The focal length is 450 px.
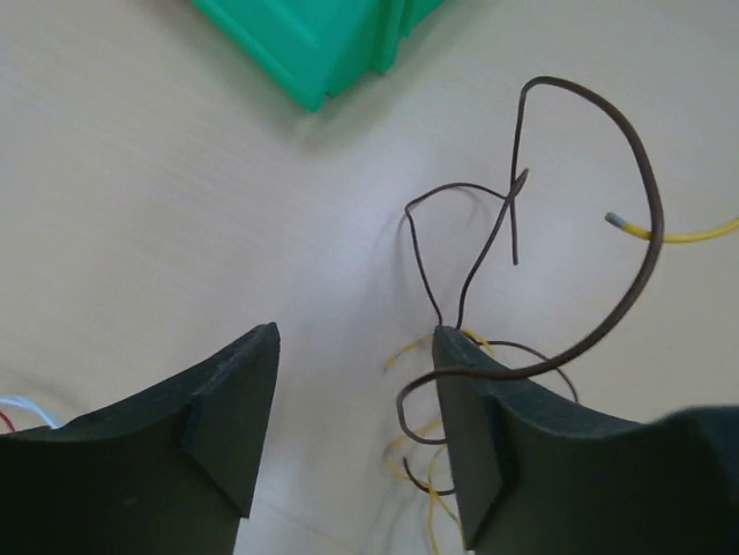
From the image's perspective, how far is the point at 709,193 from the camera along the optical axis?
25.3cm

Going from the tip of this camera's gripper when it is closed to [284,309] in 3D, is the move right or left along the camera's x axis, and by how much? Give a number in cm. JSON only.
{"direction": "left", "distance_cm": 3.6}

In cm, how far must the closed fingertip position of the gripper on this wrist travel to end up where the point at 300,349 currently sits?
7.2

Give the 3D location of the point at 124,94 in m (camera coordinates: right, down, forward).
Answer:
(-0.127, -0.097, 0.229)

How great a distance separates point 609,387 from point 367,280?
0.133m

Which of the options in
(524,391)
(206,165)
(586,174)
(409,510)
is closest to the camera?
(524,391)

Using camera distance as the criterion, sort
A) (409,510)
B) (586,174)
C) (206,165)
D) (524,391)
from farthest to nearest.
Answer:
1. (586,174)
2. (206,165)
3. (409,510)
4. (524,391)

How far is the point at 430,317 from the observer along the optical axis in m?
0.224

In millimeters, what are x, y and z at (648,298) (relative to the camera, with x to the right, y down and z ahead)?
(146, 8, 237)

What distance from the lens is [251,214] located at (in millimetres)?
224

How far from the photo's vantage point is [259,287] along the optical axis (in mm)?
218

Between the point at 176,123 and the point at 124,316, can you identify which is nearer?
the point at 124,316

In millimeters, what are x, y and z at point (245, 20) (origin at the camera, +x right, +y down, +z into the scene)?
(-58, -121, 205)

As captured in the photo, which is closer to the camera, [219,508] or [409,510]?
[219,508]

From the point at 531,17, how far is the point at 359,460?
264 mm

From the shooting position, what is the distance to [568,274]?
235 millimetres

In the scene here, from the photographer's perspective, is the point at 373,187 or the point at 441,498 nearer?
the point at 441,498

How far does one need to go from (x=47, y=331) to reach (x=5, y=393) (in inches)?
1.22

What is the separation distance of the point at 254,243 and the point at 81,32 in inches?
5.72

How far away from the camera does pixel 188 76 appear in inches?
9.21

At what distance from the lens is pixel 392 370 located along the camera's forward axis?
0.217 meters

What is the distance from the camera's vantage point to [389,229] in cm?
23.0

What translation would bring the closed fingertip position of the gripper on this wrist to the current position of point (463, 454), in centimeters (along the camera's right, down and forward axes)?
(2.7, 2.3, -4.5)

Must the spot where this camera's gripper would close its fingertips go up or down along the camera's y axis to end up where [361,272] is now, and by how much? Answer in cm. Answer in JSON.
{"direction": "up", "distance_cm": 2.2}

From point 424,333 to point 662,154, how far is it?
0.571 feet

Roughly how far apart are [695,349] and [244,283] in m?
0.235

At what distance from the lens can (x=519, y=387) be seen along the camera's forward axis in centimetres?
9.1
